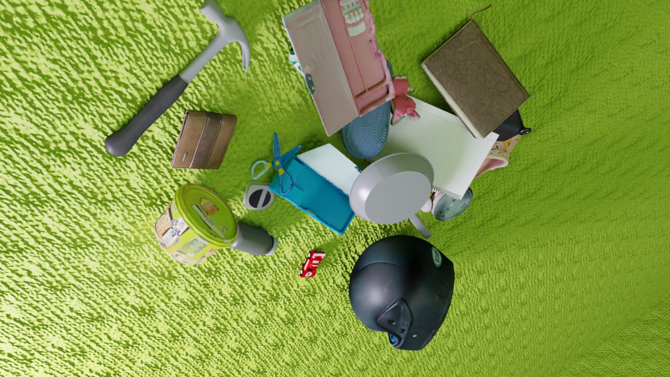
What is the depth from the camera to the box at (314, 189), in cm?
106.0
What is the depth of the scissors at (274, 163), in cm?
96.6
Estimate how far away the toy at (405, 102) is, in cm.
102.0
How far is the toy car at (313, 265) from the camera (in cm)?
120.7
